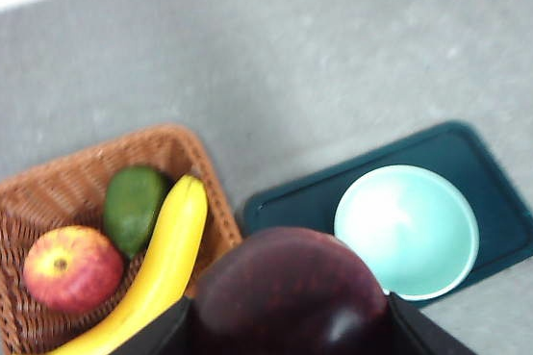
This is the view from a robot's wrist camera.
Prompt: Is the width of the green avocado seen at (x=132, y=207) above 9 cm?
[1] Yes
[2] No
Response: 2

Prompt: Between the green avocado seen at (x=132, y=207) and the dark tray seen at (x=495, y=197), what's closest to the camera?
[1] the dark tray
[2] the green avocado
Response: 2

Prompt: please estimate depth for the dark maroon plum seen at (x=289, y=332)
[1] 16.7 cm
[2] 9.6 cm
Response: 2

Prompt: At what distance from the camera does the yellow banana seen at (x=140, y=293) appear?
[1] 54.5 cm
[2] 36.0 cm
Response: 2

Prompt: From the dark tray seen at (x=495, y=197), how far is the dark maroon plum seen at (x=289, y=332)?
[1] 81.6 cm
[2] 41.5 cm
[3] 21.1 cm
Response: 2

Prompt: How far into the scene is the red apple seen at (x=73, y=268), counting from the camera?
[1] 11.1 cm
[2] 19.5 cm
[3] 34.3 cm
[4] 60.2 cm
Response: 3

